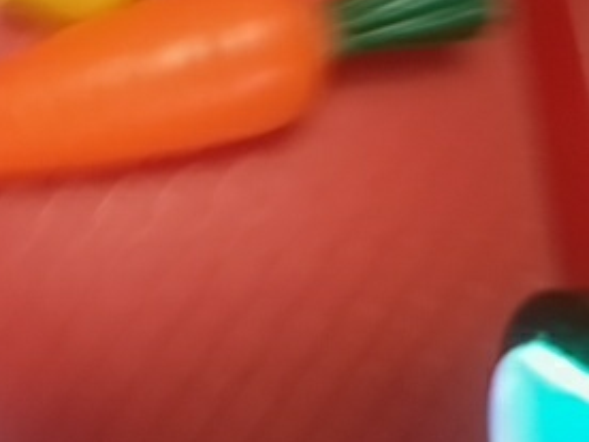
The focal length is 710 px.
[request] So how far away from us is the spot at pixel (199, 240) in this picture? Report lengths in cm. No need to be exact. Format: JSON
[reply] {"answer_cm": 14}
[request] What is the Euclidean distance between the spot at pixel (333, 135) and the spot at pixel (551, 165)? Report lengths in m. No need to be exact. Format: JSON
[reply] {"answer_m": 0.05}
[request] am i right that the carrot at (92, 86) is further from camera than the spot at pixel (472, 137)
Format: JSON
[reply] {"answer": false}
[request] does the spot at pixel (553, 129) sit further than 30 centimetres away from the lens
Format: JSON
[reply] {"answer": false}
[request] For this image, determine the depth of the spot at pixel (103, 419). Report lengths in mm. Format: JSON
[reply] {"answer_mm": 138}
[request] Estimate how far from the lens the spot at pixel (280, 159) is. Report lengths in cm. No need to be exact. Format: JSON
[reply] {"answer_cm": 15}
